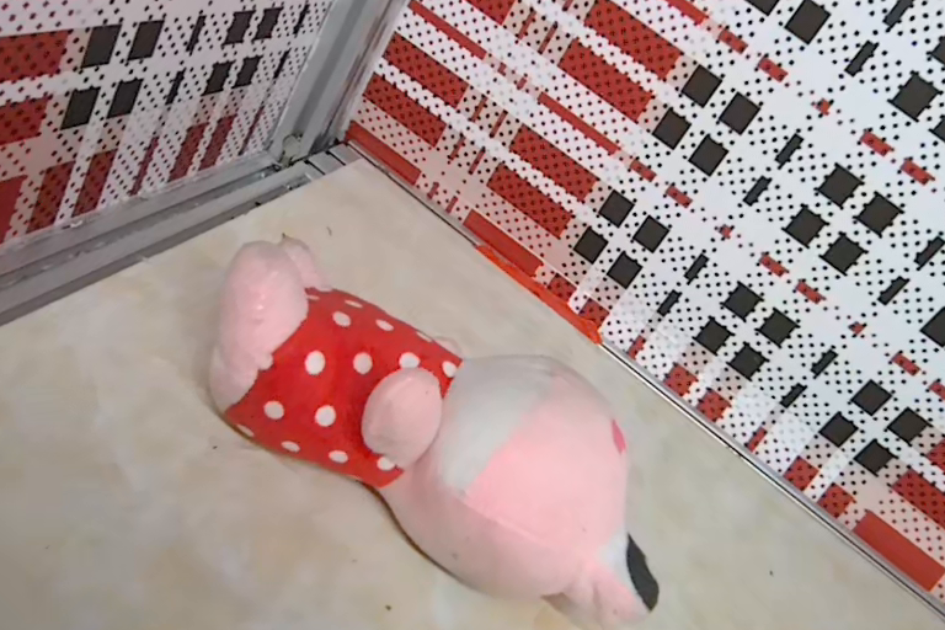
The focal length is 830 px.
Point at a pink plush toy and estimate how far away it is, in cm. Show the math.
Pixel: (487, 444)
Opposite edges: (216, 335), (624, 525)
Size in pixels = sqrt((624 - 216)^2 + (525 - 335)^2) = 450 px
Actual size ≈ 17.2 cm
Distance from the camera = focal length * actual size / size in pixels = 830 * 17.2 / 450 = 31.7 cm
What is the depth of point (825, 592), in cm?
49.6
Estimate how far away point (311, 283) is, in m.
0.370
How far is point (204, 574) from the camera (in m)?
0.296
